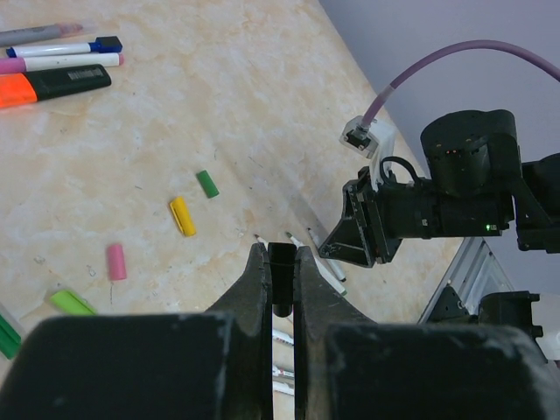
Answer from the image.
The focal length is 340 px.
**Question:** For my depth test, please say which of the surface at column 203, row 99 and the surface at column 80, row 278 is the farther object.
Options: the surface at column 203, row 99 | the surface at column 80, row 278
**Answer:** the surface at column 203, row 99

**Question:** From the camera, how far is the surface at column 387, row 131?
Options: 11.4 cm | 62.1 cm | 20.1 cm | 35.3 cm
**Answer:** 35.3 cm

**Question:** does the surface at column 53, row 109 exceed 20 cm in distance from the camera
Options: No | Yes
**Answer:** Yes

